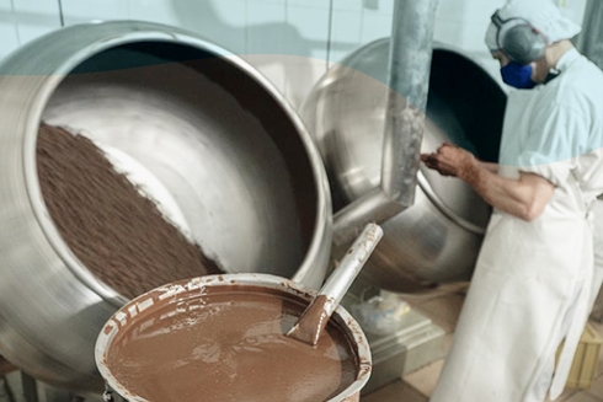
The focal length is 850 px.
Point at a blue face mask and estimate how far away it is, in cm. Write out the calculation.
Location: (518, 75)
Endpoints: (502, 68), (535, 85)
Apparent size = sqrt((535 - 502)^2 + (85 - 68)^2) = 37 px
True size: about 11.6 cm
Depth = focal length * true size / apparent size = 850 * 11.6 / 37 = 266.5 cm
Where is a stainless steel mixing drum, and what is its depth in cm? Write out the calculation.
Location: (437, 197)
Endpoints: (380, 39), (439, 280)
Apparent size = sqrt((439 - 380)^2 + (280 - 39)^2) = 248 px
True size: about 82.9 cm
Depth = focal length * true size / apparent size = 850 * 82.9 / 248 = 284.1 cm
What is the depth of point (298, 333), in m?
1.852
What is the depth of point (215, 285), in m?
1.926
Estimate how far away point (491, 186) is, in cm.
266.7
